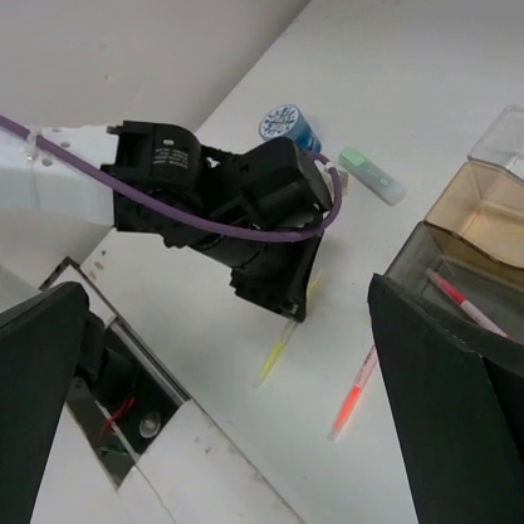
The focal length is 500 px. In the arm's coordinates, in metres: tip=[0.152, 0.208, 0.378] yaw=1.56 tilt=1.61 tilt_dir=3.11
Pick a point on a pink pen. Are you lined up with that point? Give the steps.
Pink pen: pixel (446, 288)
Spot straight below the gripper: (472, 520)
Offset right in the image: about 0.038 m, after correcting for the viewing angle (in raw pixels, the point is left of the landing spot)
Offset up in the image: about 0.192 m
Image right, in the arm's axes = (cos(yaw), sin(yaw)) = (cos(1.56), sin(1.56)) = (0.011, 1.000)
Image up, in the arm's axes = (-sin(yaw), cos(yaw)) = (-1.000, 0.011)
Move = offset right * image right + offset up * image up = 0.038 * (0.011, 1.000) + 0.192 * (-1.000, 0.011) = (-0.192, 0.040) m
Target = tip + move = (0.152, 0.208) + (-0.192, 0.040) = (-0.040, 0.248) m
Distance to move = sqrt((-0.192)^2 + 0.040^2) = 0.196 m
Lined up (within 0.02 m)? 0.196 >= 0.02, so no
